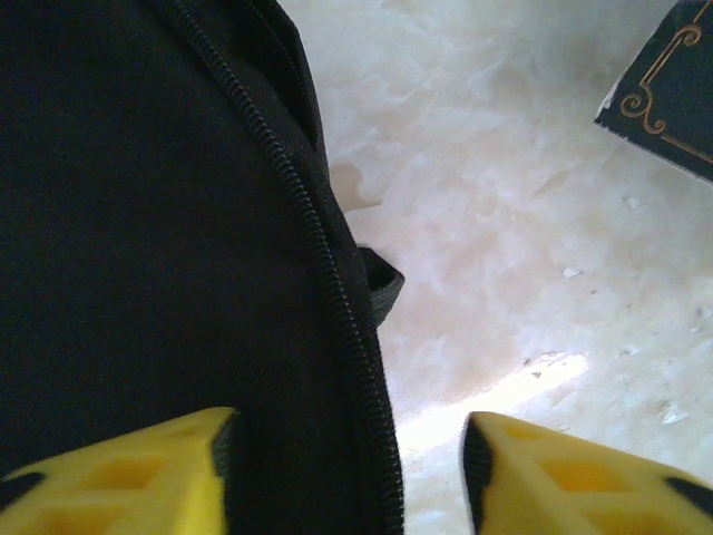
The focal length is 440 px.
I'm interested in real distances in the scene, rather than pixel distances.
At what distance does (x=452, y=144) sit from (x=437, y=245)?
0.051 metres

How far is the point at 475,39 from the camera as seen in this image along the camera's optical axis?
8.56 inches

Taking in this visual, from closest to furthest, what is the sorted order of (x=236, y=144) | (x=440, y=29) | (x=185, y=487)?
(x=185, y=487) < (x=236, y=144) < (x=440, y=29)

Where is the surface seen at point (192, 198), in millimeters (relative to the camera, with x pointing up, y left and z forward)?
(19, 42, 116)

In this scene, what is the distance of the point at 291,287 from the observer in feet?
0.359

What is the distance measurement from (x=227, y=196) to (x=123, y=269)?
32 mm

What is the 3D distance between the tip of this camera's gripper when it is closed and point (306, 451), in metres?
0.011

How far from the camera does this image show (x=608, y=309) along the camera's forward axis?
0.228m

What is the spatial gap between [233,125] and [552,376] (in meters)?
0.198

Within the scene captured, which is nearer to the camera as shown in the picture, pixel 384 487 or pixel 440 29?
pixel 384 487

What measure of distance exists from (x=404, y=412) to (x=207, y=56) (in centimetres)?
17.6

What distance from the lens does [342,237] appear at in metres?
0.108

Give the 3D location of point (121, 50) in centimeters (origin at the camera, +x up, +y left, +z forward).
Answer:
(6.0, 6.2, 11.9)

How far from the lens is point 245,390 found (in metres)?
0.102

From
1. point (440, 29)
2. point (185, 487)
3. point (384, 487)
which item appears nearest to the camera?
point (185, 487)

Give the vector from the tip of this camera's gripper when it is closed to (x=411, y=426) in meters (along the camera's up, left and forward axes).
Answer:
(-0.043, -0.030, 0.124)

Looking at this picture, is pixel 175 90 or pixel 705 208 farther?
pixel 705 208

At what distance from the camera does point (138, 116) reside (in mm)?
118

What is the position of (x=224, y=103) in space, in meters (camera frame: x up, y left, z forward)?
(0.044, 0.032, 0.114)

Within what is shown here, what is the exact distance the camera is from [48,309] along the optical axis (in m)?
0.108

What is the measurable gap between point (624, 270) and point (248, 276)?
207 millimetres

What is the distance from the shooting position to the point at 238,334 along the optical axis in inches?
4.18

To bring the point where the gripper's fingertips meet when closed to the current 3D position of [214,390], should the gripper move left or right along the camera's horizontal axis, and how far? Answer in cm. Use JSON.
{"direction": "left", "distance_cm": 3.3}

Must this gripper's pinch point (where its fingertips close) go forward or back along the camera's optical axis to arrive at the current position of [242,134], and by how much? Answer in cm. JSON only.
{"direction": "forward", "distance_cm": 1.9}

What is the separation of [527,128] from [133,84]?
0.600ft

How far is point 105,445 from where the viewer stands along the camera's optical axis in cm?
7.3

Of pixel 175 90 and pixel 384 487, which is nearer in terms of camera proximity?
pixel 384 487
